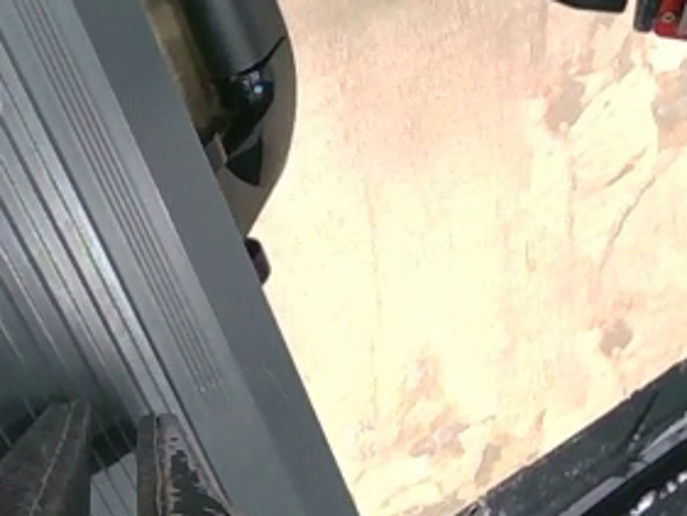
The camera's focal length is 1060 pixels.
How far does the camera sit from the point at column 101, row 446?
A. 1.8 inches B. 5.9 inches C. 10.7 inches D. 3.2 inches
B
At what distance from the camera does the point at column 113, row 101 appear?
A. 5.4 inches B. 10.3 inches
A
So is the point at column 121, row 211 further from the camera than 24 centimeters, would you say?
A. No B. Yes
A
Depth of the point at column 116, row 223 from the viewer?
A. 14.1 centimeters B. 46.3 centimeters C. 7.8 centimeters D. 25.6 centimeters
A
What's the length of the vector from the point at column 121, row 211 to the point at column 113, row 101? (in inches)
0.6 inches
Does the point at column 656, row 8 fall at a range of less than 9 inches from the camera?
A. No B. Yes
B
